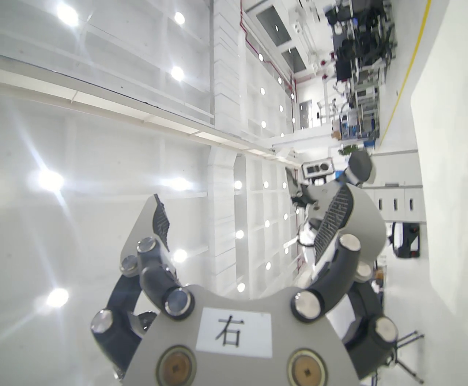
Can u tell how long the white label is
3 cm
